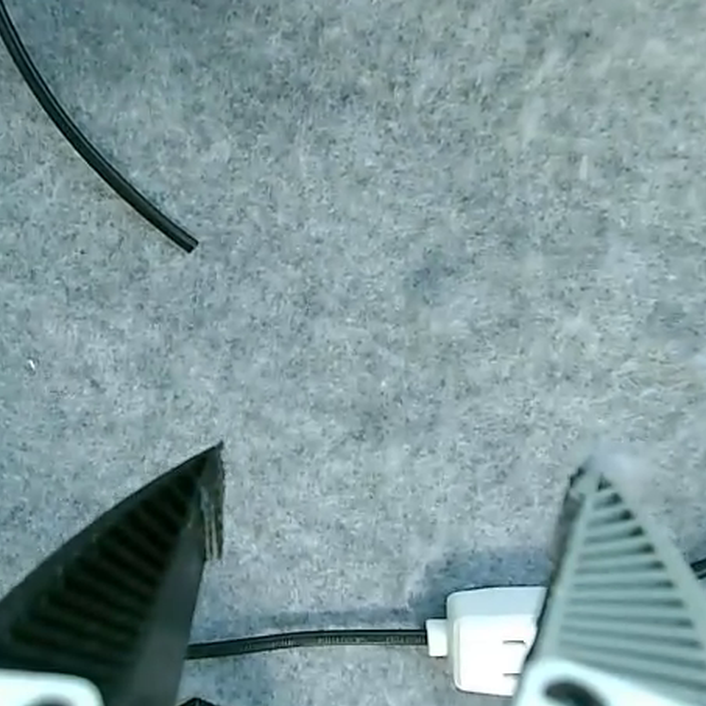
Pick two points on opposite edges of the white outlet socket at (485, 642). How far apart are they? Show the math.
Real span: about 3.4 cm
Endpoints: (485, 588), (485, 694)
Span in pixels = 694 - 588 = 106 px
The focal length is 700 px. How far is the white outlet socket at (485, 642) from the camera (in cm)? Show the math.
Distance from the camera = focal length * real span / span in pixels = 700 * 3.4 / 106 = 22.5 cm
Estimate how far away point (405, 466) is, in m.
0.25
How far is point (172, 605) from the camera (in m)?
0.10
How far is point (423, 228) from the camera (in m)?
0.24
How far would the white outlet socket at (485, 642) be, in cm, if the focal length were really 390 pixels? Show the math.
Distance from the camera = focal length * real span / span in pixels = 390 * 3.4 / 106 = 12.5 cm
